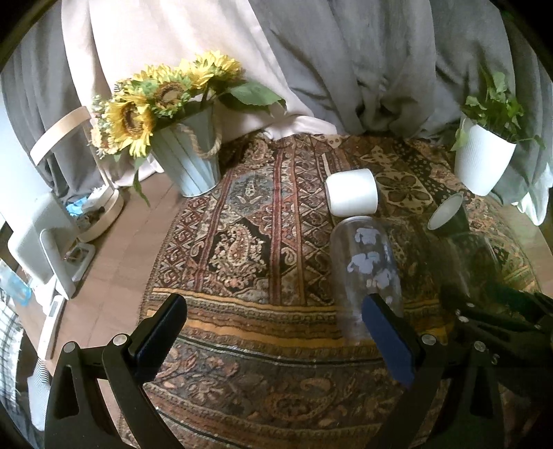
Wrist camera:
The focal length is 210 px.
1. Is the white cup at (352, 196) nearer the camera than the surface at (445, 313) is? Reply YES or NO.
NO
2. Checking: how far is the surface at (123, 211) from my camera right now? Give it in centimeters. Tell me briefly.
Measured from the camera, the surface at (123, 211) is 43.6 centimetres away.
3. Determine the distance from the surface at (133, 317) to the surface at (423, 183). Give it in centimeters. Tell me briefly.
From the surface at (133, 317) to the surface at (423, 183) it is 54.9 centimetres.
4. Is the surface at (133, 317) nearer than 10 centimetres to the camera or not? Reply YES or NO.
NO
